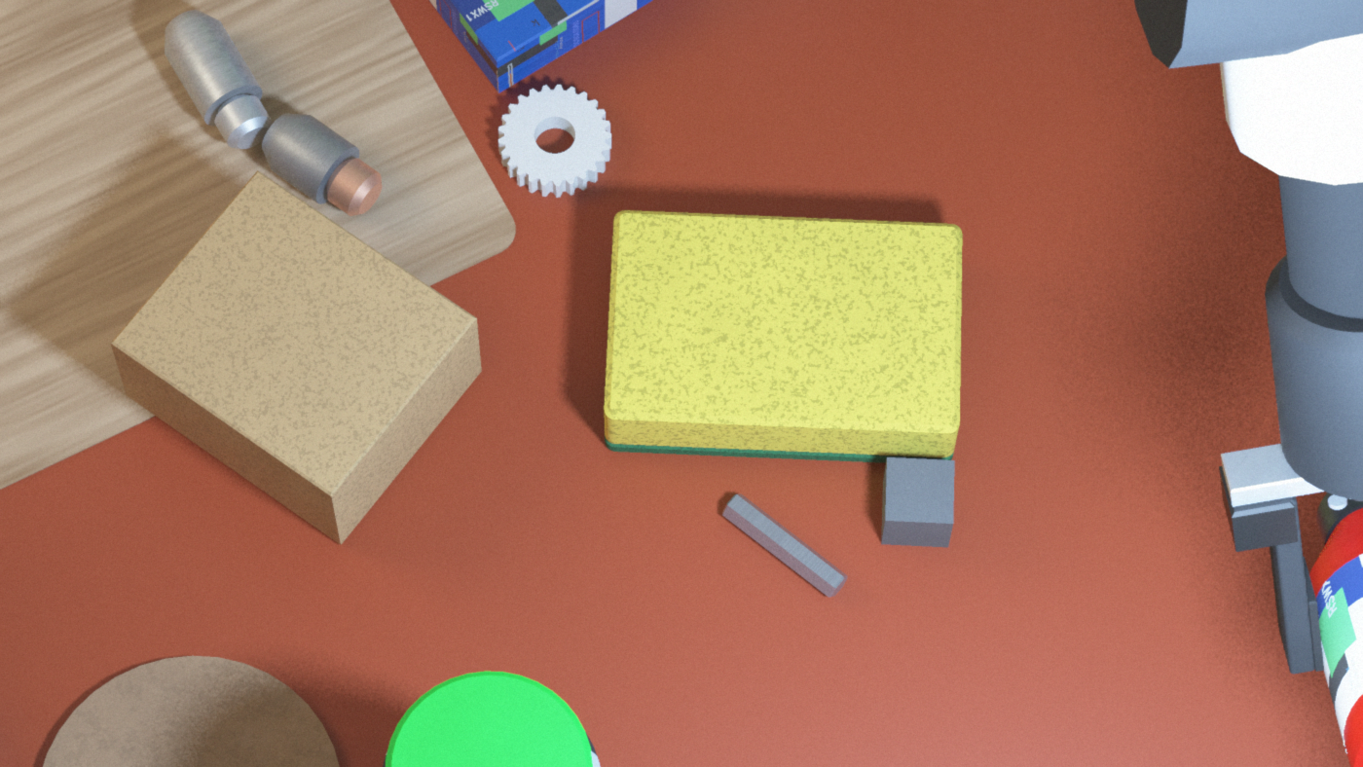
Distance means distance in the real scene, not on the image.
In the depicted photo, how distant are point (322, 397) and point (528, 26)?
0.16 meters

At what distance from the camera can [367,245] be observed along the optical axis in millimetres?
1271

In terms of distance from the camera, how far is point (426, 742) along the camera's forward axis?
115.3cm

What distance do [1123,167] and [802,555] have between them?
0.18 metres

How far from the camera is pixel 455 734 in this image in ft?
3.79

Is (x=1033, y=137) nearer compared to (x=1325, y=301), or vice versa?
(x=1325, y=301)

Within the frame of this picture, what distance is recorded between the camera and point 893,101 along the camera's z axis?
4.410 feet

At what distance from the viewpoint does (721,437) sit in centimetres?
127.7

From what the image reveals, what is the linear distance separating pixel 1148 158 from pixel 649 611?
0.23m

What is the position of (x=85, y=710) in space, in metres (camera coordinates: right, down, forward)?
(-0.189, 0.104, 1.252)

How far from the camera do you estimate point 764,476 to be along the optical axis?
129.0 centimetres

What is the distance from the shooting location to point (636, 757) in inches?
49.32

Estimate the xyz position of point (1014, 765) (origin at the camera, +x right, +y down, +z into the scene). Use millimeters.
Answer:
(106, 121, 1253)

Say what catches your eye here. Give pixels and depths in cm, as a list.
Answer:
- cube (917, 502): 126.4 cm

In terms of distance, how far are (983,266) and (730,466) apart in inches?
4.40

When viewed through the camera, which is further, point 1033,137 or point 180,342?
point 1033,137

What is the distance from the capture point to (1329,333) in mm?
1014

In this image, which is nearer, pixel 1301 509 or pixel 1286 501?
pixel 1286 501
